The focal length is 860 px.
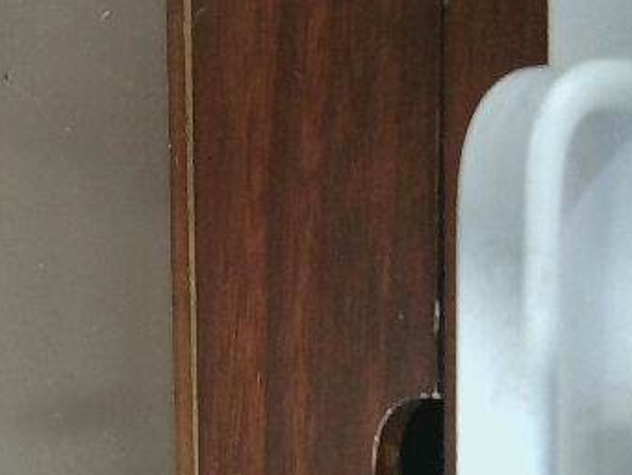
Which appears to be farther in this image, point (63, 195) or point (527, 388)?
point (63, 195)

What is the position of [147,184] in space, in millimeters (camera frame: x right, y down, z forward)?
(-53, -17, 268)

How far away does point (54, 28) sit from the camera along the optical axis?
0.802ft

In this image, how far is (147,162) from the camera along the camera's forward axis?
26.7cm

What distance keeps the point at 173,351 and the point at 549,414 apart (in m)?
0.165

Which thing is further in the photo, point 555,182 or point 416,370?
point 416,370

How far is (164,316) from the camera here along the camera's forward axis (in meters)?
0.274

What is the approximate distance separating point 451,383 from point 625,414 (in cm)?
4.4

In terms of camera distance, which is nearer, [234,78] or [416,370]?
[416,370]

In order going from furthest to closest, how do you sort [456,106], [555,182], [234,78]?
[234,78], [456,106], [555,182]

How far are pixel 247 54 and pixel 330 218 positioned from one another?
0.181 ft

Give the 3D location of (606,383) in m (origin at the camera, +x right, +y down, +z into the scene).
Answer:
(0.046, 0.023, 0.142)

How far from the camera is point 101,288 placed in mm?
260

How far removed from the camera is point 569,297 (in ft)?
0.470

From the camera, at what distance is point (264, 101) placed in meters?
0.227

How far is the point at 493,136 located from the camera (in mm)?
132

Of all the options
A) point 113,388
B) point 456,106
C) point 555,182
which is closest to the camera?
point 555,182

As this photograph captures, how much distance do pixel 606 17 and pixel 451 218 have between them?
0.170ft

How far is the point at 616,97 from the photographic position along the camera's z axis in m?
0.132

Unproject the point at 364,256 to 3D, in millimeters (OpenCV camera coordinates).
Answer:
(11, 4, 201)

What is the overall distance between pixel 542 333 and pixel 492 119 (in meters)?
0.033

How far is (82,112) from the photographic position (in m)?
0.252

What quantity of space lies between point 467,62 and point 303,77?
0.052 m
